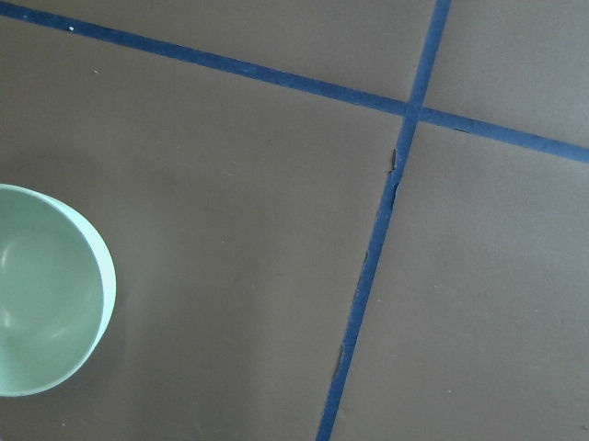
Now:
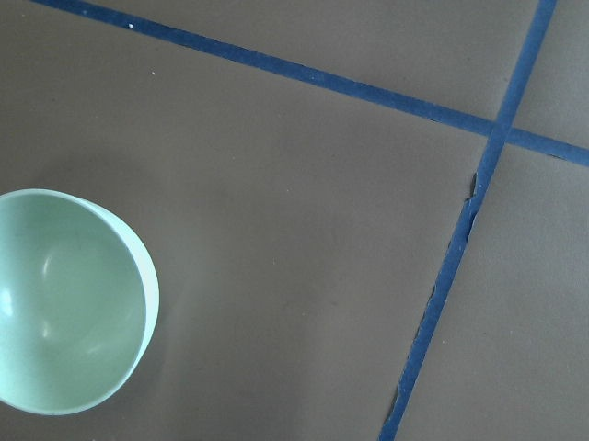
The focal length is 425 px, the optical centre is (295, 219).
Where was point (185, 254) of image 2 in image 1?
[138, 239]
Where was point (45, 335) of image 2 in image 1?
[8, 325]
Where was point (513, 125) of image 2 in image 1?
[424, 105]
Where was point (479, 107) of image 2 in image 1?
[393, 91]
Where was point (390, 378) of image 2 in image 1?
[334, 337]
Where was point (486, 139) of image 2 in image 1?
[401, 118]
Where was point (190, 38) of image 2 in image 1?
[130, 38]
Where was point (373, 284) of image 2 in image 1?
[313, 254]
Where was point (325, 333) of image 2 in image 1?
[273, 302]
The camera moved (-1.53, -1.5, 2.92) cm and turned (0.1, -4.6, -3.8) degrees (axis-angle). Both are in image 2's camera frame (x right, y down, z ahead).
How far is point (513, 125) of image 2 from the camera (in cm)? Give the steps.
Same point in image 1: (424, 105)
Lens distortion: small
Corrected for the turn = (424, 105) rotated by (-0.1, 4.6, 3.8) degrees = (470, 113)
Shift in x = 470 - 513 = -43 px
Pixels from centre = 470 - 295 = 175 px
Depth = (focal length * move right - pixels from centre * move ahead) / shift = (425 * (-1.53) - 175 * 2.92) / (-43) = (-650.25 - 511) / (-43) = -1161.25 / (-43) = 27.0 cm
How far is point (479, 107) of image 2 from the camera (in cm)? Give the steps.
Same point in image 1: (393, 91)
Lens distortion: small
Corrected for the turn = (393, 91) rotated by (-0.1, 4.6, 3.8) degrees = (438, 97)
Shift in x = 438 - 479 = -41 px
Pixels from centre = 438 - 295 = 143 px
Depth = (focal length * move right - pixels from centre * move ahead) / shift = (425 * (-1.53) - 143 * 2.92) / (-41) = (-650.25 - 417.56) / (-41) = -1067.81 / (-41) = 26.0 cm
